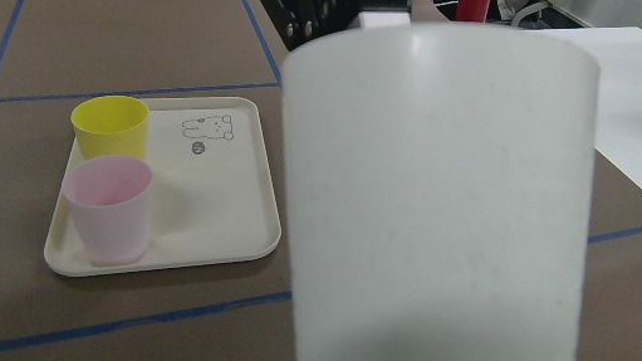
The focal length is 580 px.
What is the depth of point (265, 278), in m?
0.556
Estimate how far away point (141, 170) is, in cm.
55.3
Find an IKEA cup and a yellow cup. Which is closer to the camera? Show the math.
IKEA cup: at (108, 189), depth ≈ 56.1 cm
Yellow cup: at (111, 125), depth ≈ 64.6 cm
Depths: 56.1 < 64.6
Answer: IKEA cup
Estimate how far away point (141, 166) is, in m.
0.552
